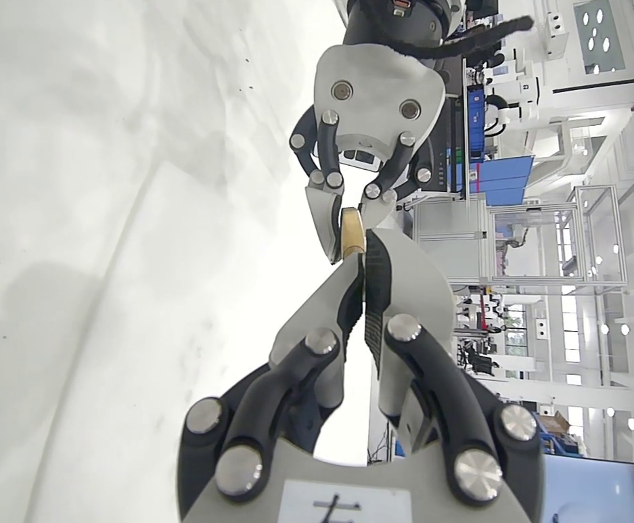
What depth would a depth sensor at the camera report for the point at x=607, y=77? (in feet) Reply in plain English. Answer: Roughly 14.4 feet from the viewpoint.
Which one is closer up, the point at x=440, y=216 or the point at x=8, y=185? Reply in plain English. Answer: The point at x=8, y=185 is nearer.
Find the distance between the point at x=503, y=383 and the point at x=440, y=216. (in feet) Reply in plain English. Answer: They're about 13.1 feet apart.
